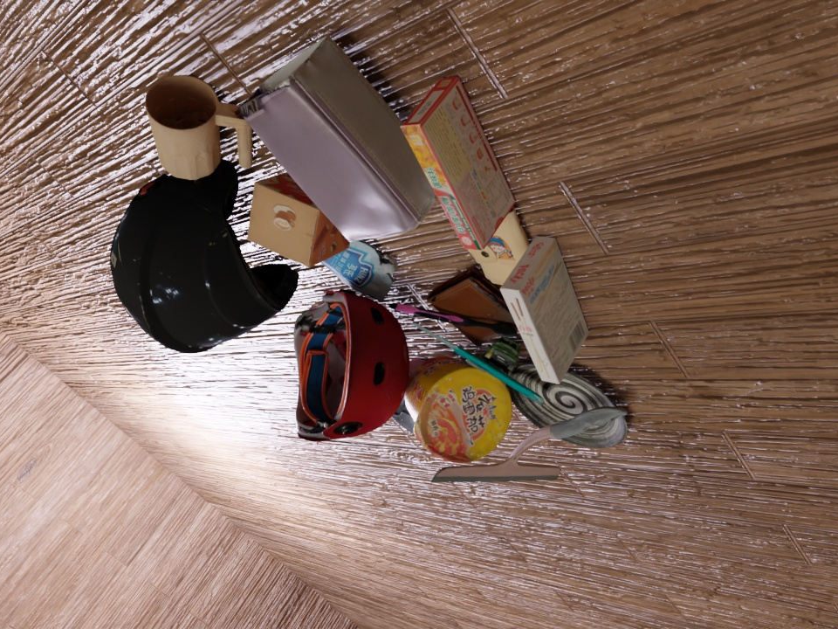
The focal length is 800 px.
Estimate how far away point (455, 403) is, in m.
1.074
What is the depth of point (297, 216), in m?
0.935
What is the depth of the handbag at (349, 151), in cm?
84.9
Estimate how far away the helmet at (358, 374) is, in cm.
113.0
